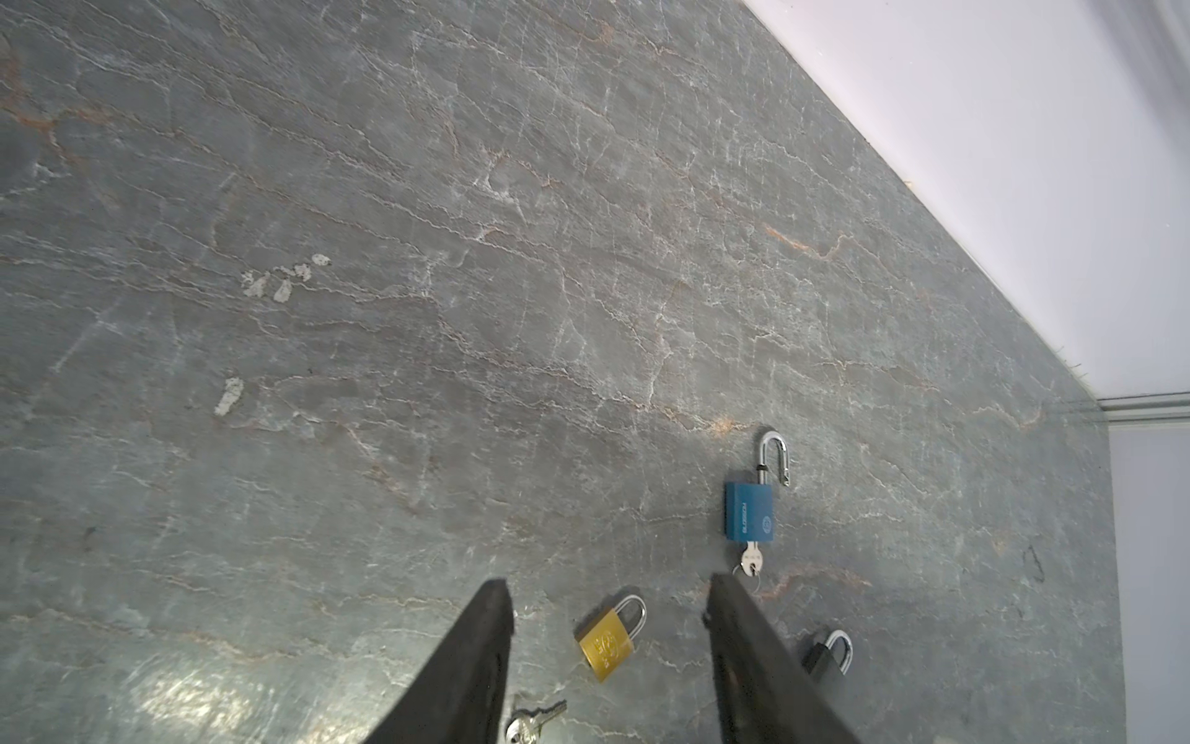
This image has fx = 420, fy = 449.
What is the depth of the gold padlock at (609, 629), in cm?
23.6
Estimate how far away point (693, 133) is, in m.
0.335
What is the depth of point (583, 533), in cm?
23.9
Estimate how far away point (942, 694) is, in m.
0.355
